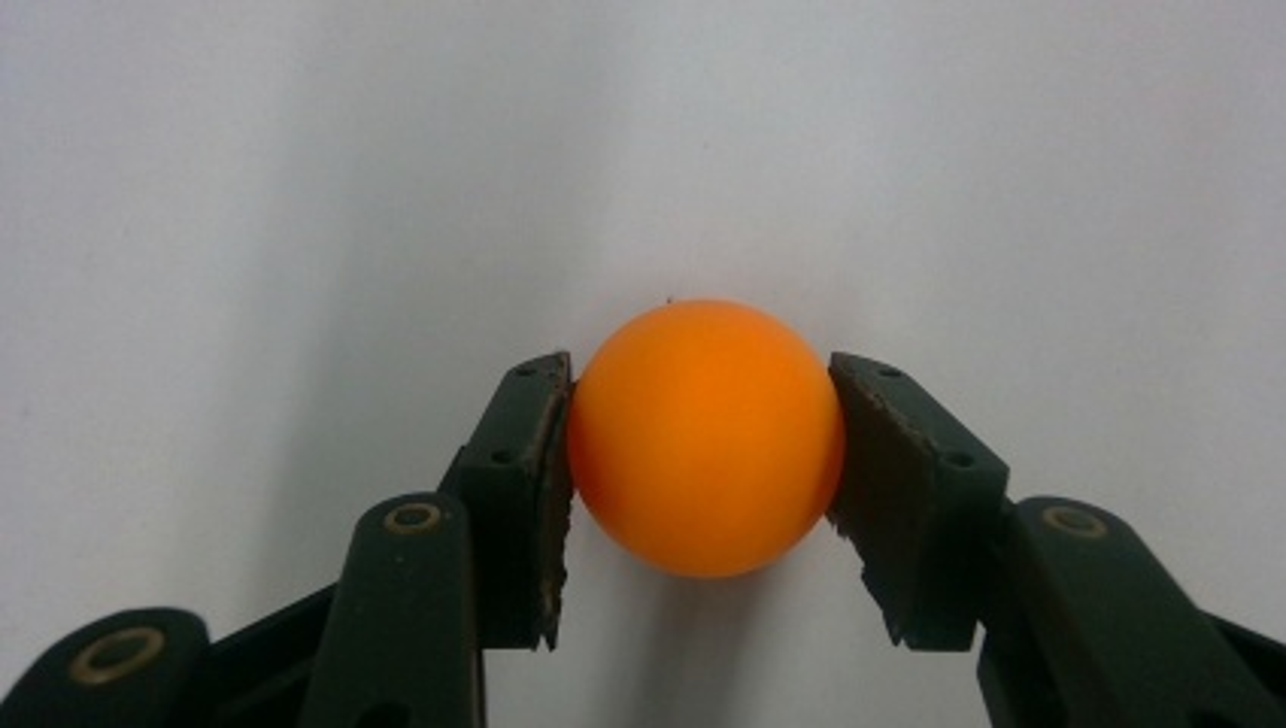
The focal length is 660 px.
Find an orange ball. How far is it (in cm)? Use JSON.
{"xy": [708, 417], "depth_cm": 7.6}
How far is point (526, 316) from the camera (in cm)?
13.8
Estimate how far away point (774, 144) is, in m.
0.134
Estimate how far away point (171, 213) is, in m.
0.148
